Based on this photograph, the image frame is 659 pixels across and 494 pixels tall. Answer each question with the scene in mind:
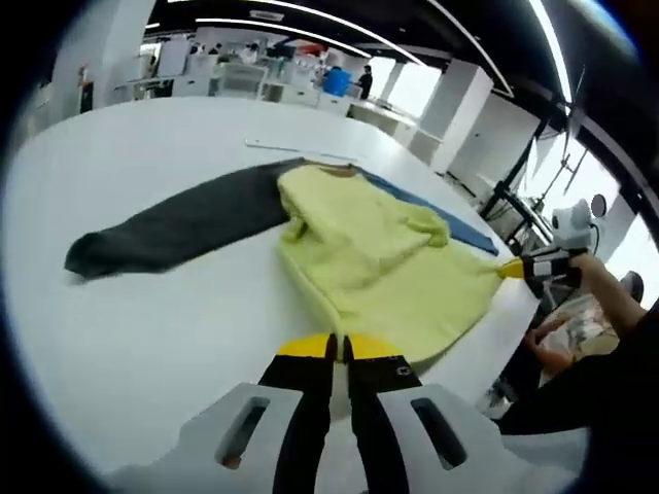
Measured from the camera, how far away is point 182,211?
0.732 ft

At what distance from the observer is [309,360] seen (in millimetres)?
86

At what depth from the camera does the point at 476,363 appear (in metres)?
0.212

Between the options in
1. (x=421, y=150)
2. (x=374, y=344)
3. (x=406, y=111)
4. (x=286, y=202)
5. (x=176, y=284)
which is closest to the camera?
(x=374, y=344)

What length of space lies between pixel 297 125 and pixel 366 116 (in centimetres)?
246.1

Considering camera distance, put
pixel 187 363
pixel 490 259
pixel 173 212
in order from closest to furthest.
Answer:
pixel 187 363 < pixel 173 212 < pixel 490 259

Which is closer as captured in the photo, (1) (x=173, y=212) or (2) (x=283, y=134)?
(1) (x=173, y=212)

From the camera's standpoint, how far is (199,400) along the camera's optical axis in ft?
0.355

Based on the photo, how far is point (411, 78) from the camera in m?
4.131

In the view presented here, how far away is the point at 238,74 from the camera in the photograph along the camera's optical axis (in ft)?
4.801

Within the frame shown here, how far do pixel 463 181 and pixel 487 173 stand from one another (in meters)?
0.618

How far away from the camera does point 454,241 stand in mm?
425

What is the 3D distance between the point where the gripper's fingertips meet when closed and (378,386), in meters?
0.059

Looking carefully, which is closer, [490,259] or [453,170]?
[490,259]

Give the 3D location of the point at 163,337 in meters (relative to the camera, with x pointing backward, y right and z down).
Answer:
(-0.128, -0.149, 0.080)

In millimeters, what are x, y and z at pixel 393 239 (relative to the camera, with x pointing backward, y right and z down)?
(-317, 81, -6)

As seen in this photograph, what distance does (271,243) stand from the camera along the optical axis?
24.6 cm

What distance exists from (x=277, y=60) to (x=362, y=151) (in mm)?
5376

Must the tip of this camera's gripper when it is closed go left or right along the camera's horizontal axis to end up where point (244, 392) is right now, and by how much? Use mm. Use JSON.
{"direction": "left", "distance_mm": 31}

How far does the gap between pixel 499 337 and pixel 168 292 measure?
0.447 metres

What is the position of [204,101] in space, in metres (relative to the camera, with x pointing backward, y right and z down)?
(-0.610, -0.534, -0.564)

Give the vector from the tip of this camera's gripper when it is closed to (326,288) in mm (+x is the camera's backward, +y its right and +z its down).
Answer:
(-85, -9, -7)

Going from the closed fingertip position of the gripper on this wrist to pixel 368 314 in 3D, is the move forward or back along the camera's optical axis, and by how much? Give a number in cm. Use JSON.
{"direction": "forward", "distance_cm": 8.1}

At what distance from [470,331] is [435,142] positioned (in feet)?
13.290

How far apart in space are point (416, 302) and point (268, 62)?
5.949 metres

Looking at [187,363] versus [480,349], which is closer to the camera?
[187,363]

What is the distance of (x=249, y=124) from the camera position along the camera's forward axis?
0.520 m
